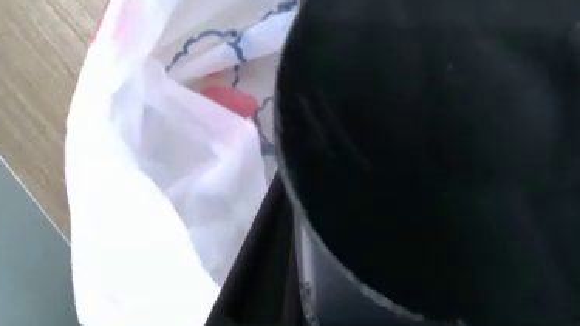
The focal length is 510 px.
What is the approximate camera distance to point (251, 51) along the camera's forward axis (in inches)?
11.89

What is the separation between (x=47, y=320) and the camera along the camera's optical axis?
3.157ft

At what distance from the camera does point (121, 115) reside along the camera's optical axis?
22.4 centimetres

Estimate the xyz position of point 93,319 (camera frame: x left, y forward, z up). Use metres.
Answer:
(0.092, 0.249, -0.075)

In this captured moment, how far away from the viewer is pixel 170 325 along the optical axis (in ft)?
0.742

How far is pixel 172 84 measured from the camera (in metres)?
0.269

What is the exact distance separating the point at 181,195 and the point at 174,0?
9.6cm

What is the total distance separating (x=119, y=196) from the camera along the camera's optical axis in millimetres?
189

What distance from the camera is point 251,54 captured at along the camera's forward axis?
30.3 centimetres

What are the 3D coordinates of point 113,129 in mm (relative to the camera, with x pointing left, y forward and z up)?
(68, 210, 13)

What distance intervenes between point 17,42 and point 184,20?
112mm

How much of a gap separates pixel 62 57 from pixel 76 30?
0.066 ft

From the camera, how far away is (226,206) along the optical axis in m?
0.279

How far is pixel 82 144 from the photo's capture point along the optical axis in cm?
20.0

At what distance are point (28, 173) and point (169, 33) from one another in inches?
4.29

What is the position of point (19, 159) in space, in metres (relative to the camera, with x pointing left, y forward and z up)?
(0.146, 0.295, 0.001)
